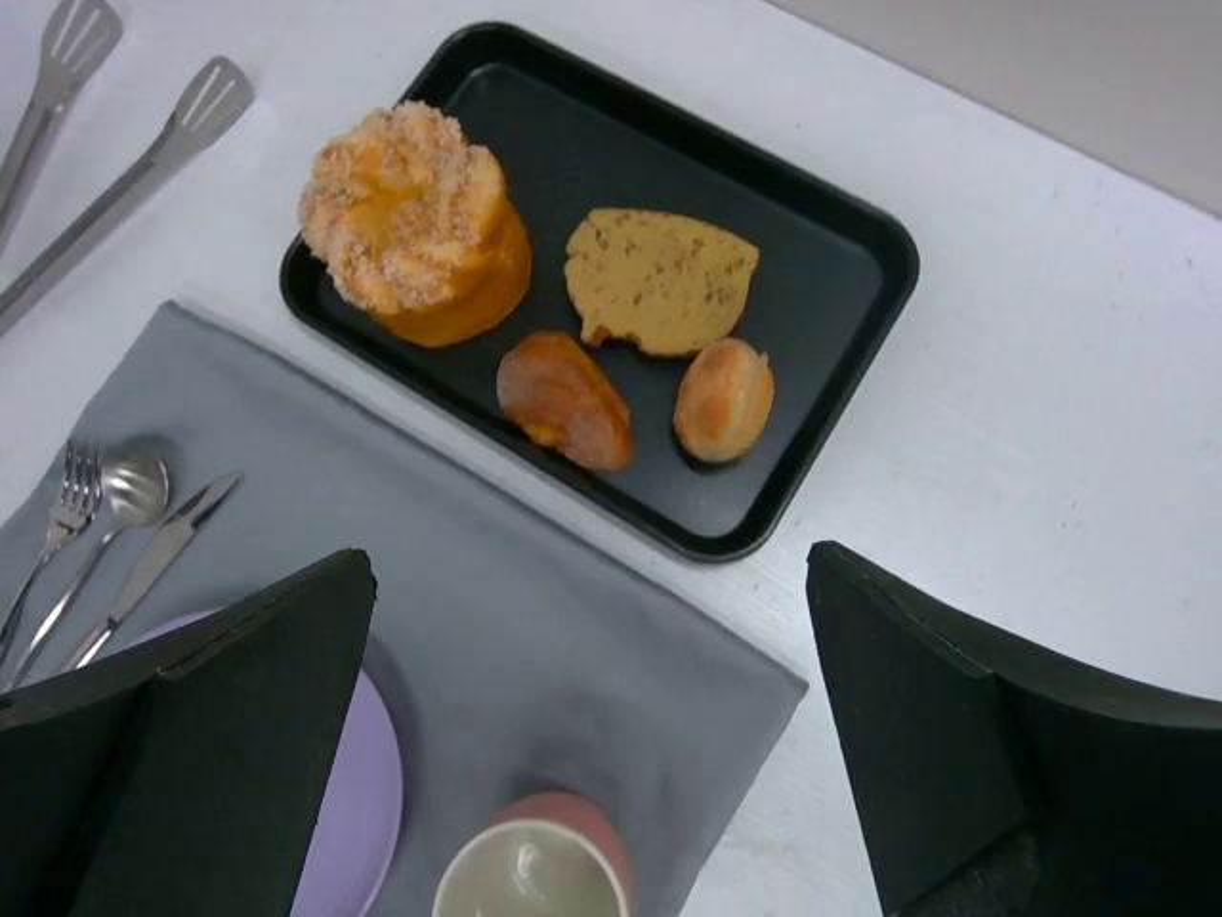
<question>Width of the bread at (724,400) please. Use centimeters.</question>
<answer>about 5.1 centimeters</answer>
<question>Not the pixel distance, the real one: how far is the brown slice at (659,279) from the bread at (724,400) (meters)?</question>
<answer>about 0.096 meters</answer>
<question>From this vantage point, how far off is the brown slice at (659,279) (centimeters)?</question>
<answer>about 44.7 centimeters</answer>
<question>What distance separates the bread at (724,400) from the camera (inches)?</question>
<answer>about 15.6 inches</answer>
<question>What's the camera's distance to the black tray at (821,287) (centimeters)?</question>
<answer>about 46.4 centimeters</answer>
